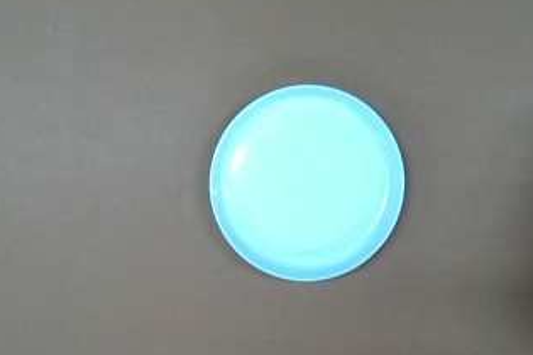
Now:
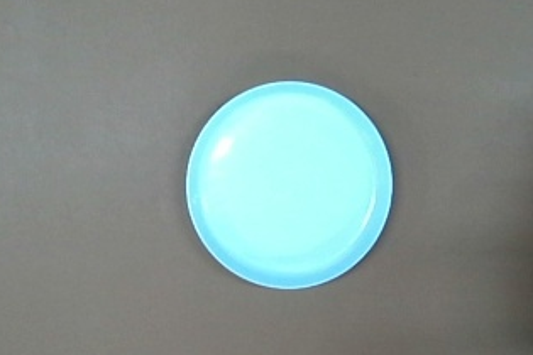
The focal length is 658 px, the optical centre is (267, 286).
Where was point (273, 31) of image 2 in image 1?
[295, 38]
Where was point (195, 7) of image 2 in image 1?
[223, 14]
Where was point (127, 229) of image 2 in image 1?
[152, 221]
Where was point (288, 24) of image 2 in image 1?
[309, 32]
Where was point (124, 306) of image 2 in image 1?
[146, 295]
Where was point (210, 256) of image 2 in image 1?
[230, 249]
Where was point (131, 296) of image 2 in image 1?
[153, 286]
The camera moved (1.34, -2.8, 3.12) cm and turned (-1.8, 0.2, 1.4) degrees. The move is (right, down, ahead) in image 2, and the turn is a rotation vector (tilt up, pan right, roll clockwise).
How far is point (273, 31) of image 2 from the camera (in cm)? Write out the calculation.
Match in image 1: (295, 38)
Lens distortion: small
Without the rotation = (295, 38) rotated by (1.8, -0.2, -1.4) degrees = (287, 14)
Shift in y = 14 - 31 = -17 px
Pixels from centre = 14 - 286 = -272 px
Depth = (focal length * move down - pixels from centre * move ahead) / shift = (658 * (-2.8) - (-272) * 3.12) / (-17) = (-1842.4 - (-848.64)) / (-17) = -993.76 / (-17) = 58.5 cm
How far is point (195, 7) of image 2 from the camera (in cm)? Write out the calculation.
Match in image 1: (223, 14)
Lens distortion: small
Without the rotation = (223, 14) rotated by (1.8, -0.2, -1.4) degrees = (213, -9)
Shift in x = 213 - 195 = 18 px
Pixels from centre = 213 - 267 = -54 px
Depth = (focal length * move right - pixels from centre * move ahead) / shift = (658 * 1.34 - (-54) * 3.12) / 18 = (881.72 - (-168.48)) / 18 = 1050.2 / 18 = 58.3 cm
